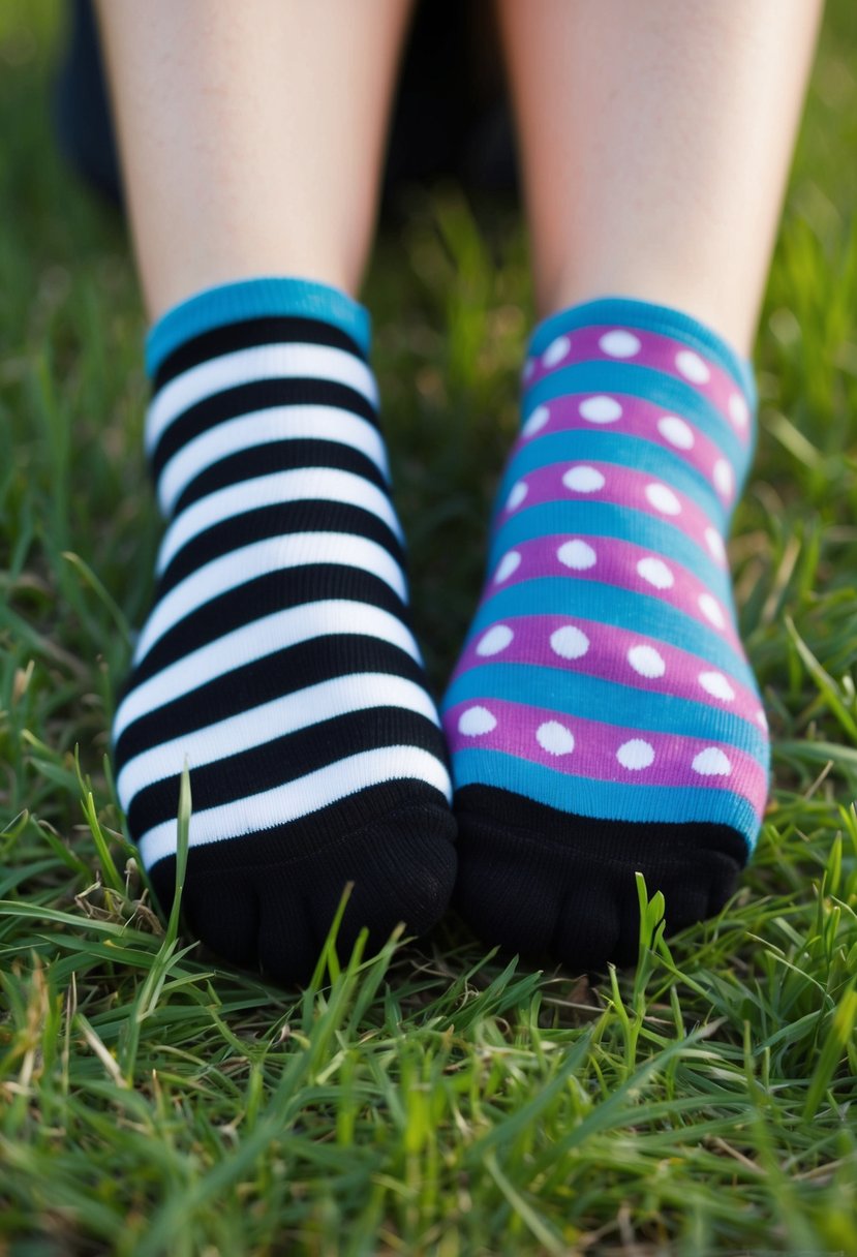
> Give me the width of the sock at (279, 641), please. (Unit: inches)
3.0 inches
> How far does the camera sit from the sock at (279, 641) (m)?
0.488 meters
